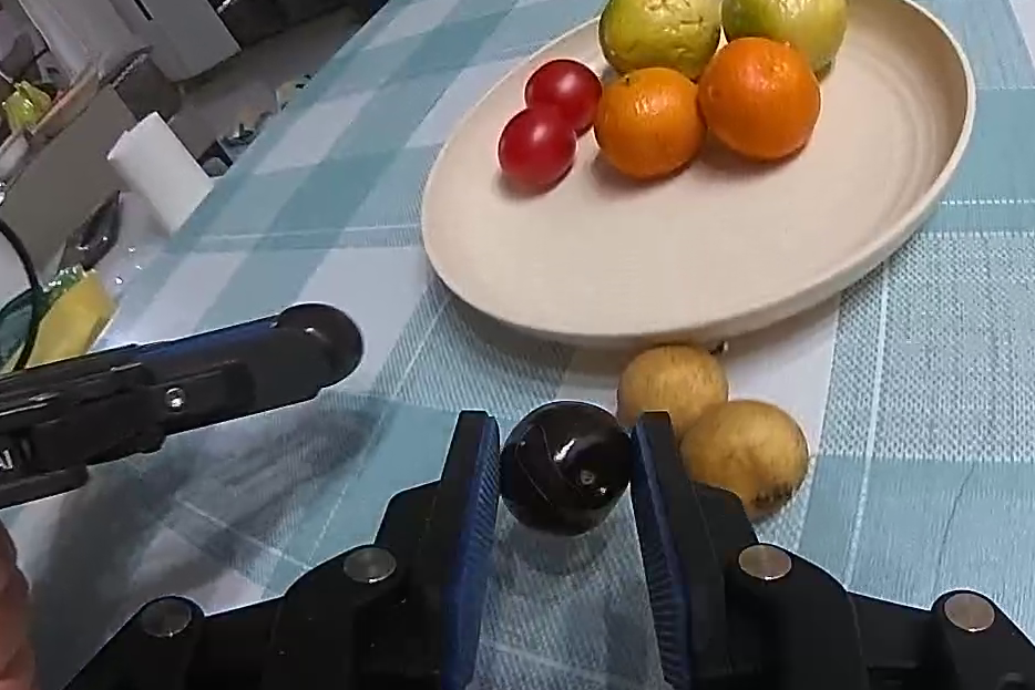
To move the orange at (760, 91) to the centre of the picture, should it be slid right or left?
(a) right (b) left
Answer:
b
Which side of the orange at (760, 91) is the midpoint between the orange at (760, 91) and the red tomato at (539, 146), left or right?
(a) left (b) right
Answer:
a
